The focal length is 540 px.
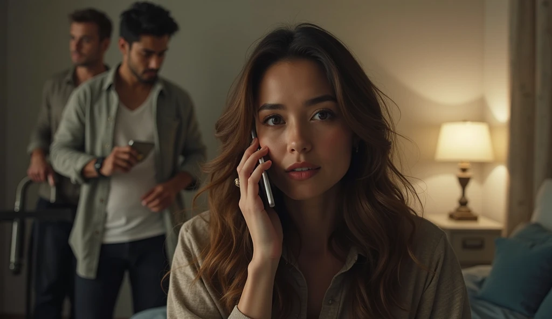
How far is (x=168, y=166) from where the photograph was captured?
2.56 metres

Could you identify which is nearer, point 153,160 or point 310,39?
point 310,39

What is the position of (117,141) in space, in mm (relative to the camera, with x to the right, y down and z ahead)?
(-737, -81, 2486)

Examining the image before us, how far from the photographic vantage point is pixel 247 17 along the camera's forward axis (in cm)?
389

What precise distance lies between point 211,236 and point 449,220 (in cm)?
272

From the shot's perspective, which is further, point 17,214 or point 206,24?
point 206,24

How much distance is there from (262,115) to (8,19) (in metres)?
3.27

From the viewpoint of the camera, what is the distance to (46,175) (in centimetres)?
290

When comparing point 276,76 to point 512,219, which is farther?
point 512,219

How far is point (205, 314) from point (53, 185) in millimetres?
2004

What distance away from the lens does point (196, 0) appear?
3869 millimetres

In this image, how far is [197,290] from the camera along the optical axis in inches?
48.3

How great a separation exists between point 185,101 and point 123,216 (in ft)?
2.20

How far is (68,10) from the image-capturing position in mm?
3809

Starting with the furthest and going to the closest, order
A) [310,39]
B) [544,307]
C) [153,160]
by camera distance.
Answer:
1. [153,160]
2. [544,307]
3. [310,39]

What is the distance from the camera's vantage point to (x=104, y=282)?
7.81ft

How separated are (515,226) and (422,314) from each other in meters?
2.20

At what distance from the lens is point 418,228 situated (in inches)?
51.5

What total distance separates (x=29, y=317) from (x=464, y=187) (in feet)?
9.05

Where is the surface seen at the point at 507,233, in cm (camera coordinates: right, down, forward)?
(137, 44, 317)

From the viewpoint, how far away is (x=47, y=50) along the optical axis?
3.80m

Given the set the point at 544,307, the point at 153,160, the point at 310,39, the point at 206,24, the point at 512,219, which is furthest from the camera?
the point at 206,24

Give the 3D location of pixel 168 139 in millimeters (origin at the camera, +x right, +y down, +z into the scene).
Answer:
(-511, -97, 2557)
